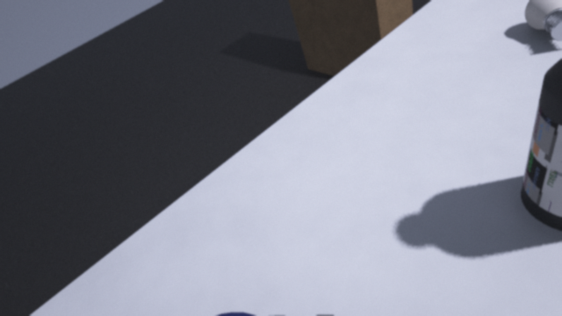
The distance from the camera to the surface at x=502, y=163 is 30.0 centimetres.
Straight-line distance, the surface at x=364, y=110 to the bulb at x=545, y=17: 21.8 centimetres.
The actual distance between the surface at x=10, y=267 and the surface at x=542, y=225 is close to 187.5 centimetres.
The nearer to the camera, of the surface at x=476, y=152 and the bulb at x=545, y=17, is the surface at x=476, y=152.
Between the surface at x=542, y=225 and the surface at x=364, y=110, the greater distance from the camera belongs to the surface at x=364, y=110.
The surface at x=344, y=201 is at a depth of 32.2 centimetres.
